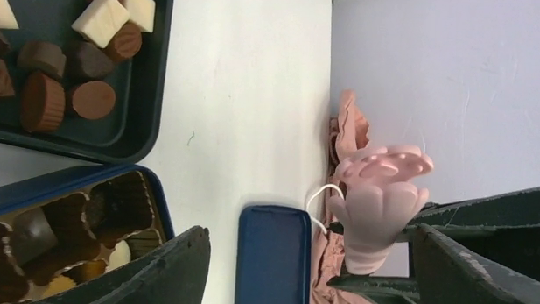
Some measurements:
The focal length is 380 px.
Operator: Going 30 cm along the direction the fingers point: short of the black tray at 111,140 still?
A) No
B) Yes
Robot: A) No
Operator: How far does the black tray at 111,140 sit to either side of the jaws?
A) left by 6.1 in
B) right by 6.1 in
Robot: A) left by 6.1 in
